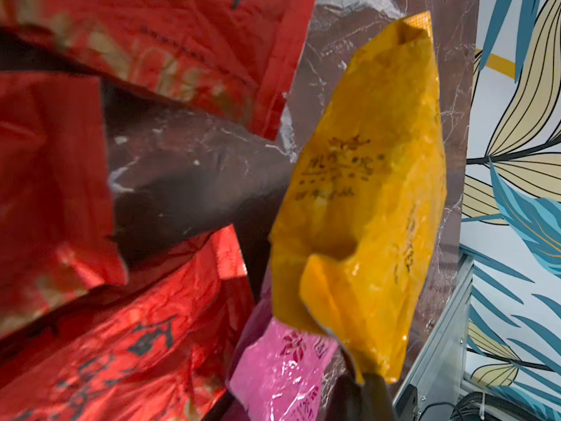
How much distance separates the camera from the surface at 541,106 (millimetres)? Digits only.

363

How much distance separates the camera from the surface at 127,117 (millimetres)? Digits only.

127

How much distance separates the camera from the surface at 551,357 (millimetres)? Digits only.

513

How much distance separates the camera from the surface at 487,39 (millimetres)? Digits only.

375

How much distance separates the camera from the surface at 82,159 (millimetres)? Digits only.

92

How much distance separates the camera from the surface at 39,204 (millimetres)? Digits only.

92

